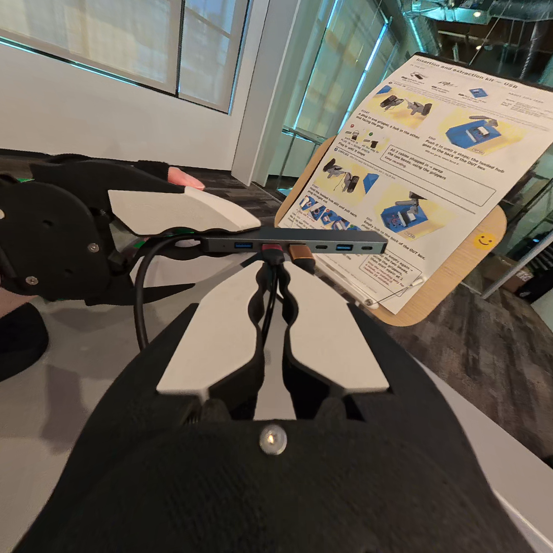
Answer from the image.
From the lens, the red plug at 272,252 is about 0.148 m away.
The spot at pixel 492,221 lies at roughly 0.336 m from the camera.
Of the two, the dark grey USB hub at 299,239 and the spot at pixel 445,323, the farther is the spot at pixel 445,323.
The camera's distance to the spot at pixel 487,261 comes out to 4.437 m.
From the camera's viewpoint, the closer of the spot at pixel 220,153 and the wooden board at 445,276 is the wooden board at 445,276.
